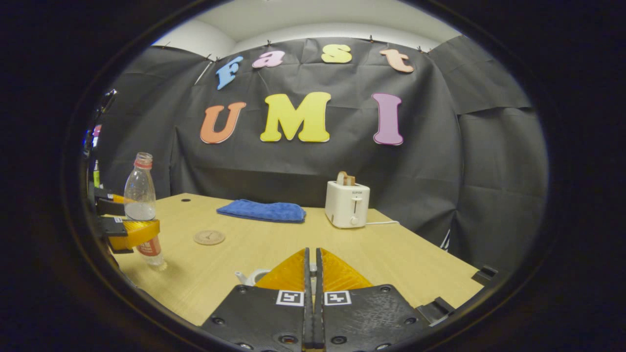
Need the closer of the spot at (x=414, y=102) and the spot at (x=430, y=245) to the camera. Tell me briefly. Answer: The spot at (x=430, y=245).
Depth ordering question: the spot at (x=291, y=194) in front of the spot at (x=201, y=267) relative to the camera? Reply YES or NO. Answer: NO
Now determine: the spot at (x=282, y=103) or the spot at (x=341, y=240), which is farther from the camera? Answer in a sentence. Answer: That would be the spot at (x=282, y=103).
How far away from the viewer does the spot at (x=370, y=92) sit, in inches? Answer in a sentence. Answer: It's roughly 26.6 inches from the lens.
